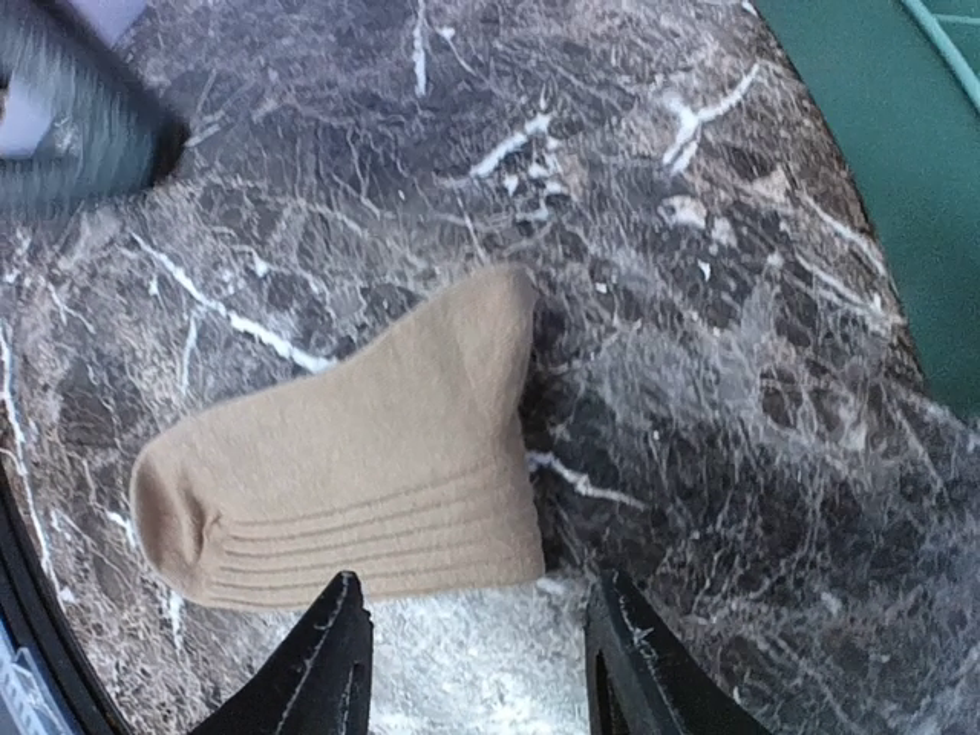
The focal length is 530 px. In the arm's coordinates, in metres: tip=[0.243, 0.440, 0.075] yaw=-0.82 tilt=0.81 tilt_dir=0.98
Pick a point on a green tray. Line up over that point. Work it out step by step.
Green tray: pixel (890, 68)
Where the gripper would land: (526, 600)
Offset right in the image ≈ 0.122 m
Offset up in the image ≈ 0.127 m
Image right, in the arm's axes = (cos(yaw), sin(yaw)) = (cos(-0.82), sin(-0.82)) = (0.682, -0.731)
Image up, in the arm's axes = (-sin(yaw), cos(yaw)) = (0.731, 0.682)
Move = offset right × image right + offset up × image up = 0.122 × (0.682, -0.731) + 0.127 × (0.731, 0.682) = (0.176, -0.003) m
Target = tip + move = (0.243, 0.440) + (0.176, -0.003) = (0.419, 0.437) m
Length of the move = √(0.176² + (-0.003)²) = 0.176 m
Already lined up (within 0.02 m)? 0.176 ≥ 0.02, so no
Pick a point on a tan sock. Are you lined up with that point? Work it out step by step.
Tan sock: pixel (378, 467)
Where the gripper would land: (526, 600)
Offset right in the image ≈ -0.040 m
Offset up in the image ≈ 0.040 m
Image right, in the arm's axes = (cos(yaw), sin(yaw)) = (cos(-0.82), sin(-0.82)) = (0.682, -0.731)
Image up, in the arm's axes = (-sin(yaw), cos(yaw)) = (0.731, 0.682)
Move = offset right × image right + offset up × image up = -0.040 × (0.682, -0.731) + 0.040 × (0.731, 0.682) = (0.002, 0.057) m
Target = tip + move = (0.243, 0.440) + (0.002, 0.057) = (0.245, 0.497) m
Length of the move = √(0.002² + 0.057²) = 0.057 m
Lined up (within 0.02 m)? 0.057 ≥ 0.02, so no
